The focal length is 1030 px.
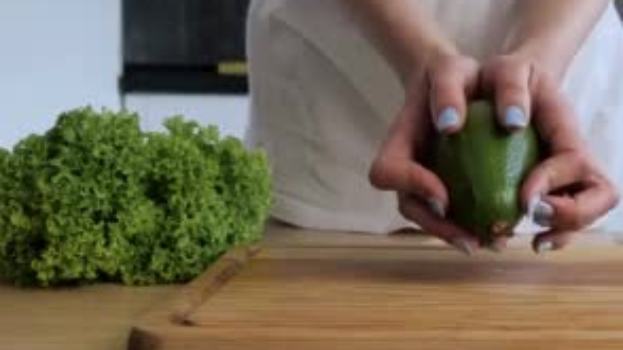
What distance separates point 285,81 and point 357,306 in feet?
2.06

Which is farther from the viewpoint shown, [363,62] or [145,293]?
[363,62]

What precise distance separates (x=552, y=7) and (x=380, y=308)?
0.41 meters

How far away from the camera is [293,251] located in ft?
2.62

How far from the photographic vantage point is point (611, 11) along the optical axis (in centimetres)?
123

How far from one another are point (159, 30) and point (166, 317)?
6.78ft

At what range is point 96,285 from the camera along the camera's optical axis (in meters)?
0.78

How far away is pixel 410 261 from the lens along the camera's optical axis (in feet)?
2.47

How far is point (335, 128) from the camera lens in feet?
3.82

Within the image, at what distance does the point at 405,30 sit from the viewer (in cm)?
85

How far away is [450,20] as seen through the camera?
1.12 meters

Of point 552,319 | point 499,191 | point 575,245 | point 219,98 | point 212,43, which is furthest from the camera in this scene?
point 212,43

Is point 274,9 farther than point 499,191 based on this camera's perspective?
Yes

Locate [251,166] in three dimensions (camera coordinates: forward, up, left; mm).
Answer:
(798, 7, 46)

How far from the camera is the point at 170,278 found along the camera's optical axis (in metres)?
0.78

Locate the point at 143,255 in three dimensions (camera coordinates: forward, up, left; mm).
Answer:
(766, -58, 120)

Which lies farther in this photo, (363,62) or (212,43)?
(212,43)

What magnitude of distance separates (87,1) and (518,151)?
1576 mm

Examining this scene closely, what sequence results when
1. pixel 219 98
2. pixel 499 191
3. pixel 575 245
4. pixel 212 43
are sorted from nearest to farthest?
pixel 499 191, pixel 575 245, pixel 219 98, pixel 212 43

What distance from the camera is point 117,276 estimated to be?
785 millimetres

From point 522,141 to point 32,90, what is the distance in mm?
1357

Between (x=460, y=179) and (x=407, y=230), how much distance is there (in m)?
0.36

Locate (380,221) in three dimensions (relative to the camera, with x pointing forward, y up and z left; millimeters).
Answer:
(1117, -51, -75)
